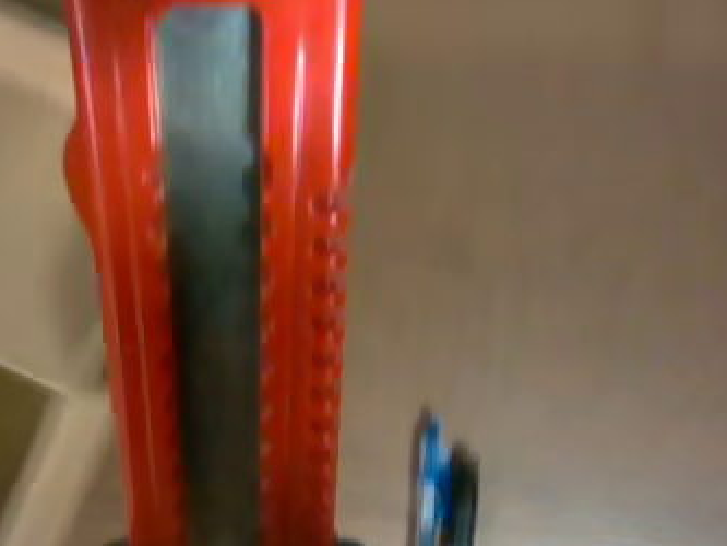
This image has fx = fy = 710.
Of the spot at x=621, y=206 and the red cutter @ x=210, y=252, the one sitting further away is the spot at x=621, y=206.
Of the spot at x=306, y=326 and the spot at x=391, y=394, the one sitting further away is the spot at x=391, y=394.
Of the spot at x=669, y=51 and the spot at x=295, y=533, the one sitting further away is the spot at x=669, y=51.
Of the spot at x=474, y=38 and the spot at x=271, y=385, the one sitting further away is the spot at x=474, y=38.
